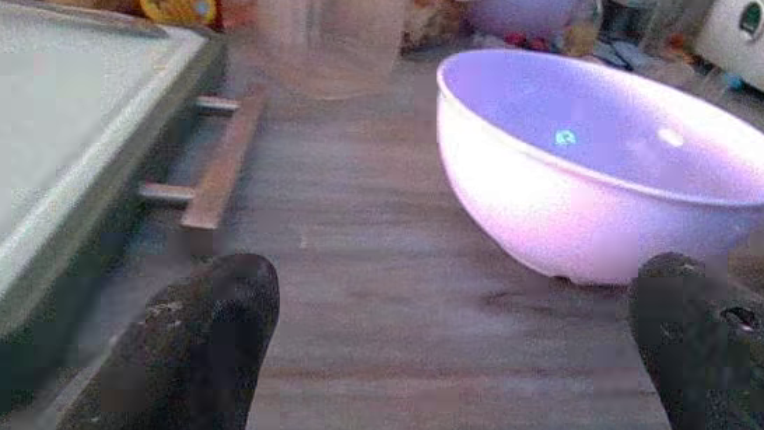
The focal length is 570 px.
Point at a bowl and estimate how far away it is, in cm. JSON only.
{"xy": [586, 202], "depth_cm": 17.1}
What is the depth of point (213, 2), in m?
0.359
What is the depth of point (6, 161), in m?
0.182
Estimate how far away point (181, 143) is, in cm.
24.3
